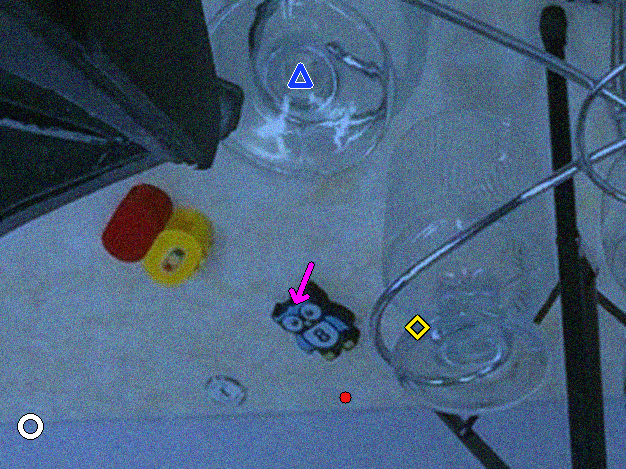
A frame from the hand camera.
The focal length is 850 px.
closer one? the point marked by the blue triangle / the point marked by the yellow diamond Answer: point marked by the blue triangle
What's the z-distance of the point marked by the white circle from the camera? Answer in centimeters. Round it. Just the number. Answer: 94
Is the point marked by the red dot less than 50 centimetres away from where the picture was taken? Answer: No
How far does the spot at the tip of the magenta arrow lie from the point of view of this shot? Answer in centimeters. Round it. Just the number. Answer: 73
